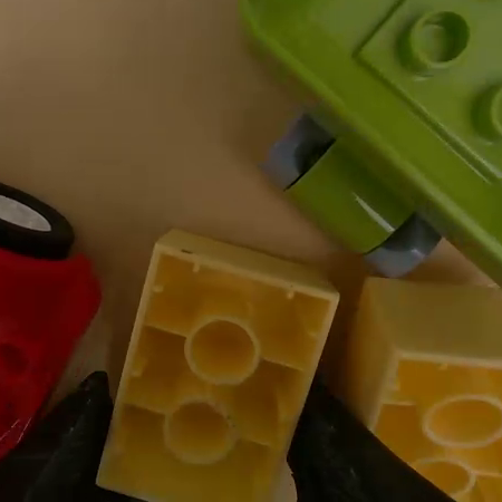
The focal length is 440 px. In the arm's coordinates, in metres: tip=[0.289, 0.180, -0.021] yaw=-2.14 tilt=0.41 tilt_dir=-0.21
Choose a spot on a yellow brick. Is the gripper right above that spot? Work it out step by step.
Yellow brick: pixel (224, 348)
Spot straight below the gripper: (195, 396)
Gap right in the picture ≈ 0.008 m
Gap up in the picture ≈ 0.016 m
Picture right, in the arm's axes = (cos(yaw), sin(yaw)) = (cos(-2.14), sin(-2.14)) = (-0.539, -0.842)
Picture up, in the arm's axes = (-sin(yaw), cos(yaw)) = (0.842, -0.539)
Move = gap right × picture right + gap up × picture up = 0.008 × (-0.539, -0.842) + 0.016 × (0.842, -0.539) = (0.009, -0.015) m
Target = tip + move = (0.289, 0.180) + (0.009, -0.015) = (0.298, 0.165) m
Length of the move = √(0.009² + (-0.015)²) = 0.017 m
Lined up (within 0.02 m)? 0.017 < 0.02, so yes
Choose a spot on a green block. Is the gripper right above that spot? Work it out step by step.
Green block: pixel (408, 89)
Spot straight below the gripper: (195, 396)
Gap right in the picture ≈ 0.037 m
Gap up in the picture ≈ 0.059 m
Picture right, in the arm's axes = (cos(yaw), sin(yaw)) = (cos(-2.14), sin(-2.14)) = (-0.539, -0.842)
Picture up, in the arm's axes = (-sin(yaw), cos(yaw)) = (0.842, -0.539)
Move = gap right × picture right + gap up × picture up = 0.037 × (-0.539, -0.842) + 0.059 × (0.842, -0.539) = (0.030, -0.063) m
Target = tip + move = (0.289, 0.180) + (0.030, -0.063) = (0.319, 0.117) m
Length of the move = √(0.030² + (-0.063)²) = 0.070 m
Lined up (within 0.02 m)? 0.070 ≥ 0.02, so no
